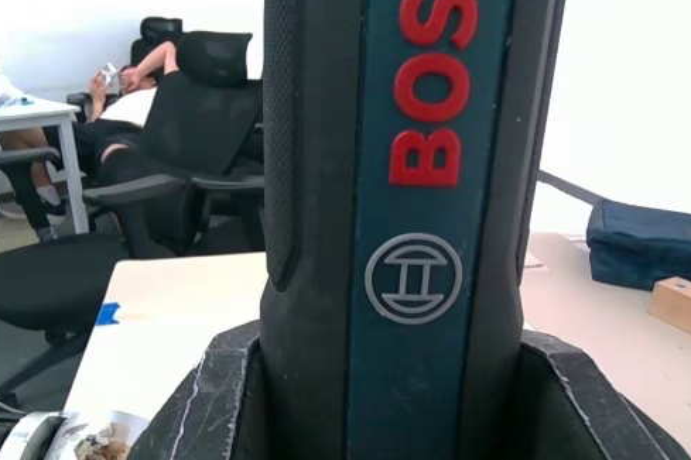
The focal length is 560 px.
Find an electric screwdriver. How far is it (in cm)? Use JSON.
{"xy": [410, 50], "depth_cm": 5.8}
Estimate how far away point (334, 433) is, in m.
0.073
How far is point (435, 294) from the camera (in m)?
0.065
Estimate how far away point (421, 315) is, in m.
0.066
